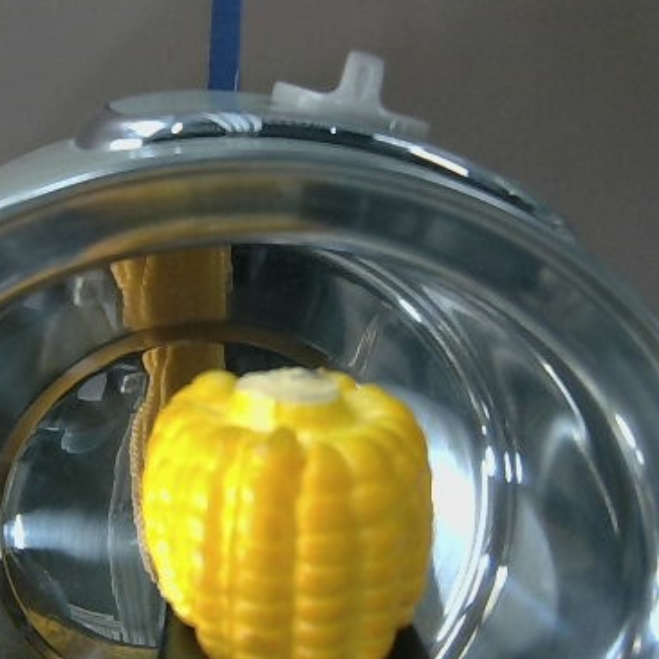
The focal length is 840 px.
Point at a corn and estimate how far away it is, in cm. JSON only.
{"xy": [289, 479], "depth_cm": 12.3}
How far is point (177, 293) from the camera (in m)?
0.235
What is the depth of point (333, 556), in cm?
12.3
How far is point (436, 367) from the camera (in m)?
0.255
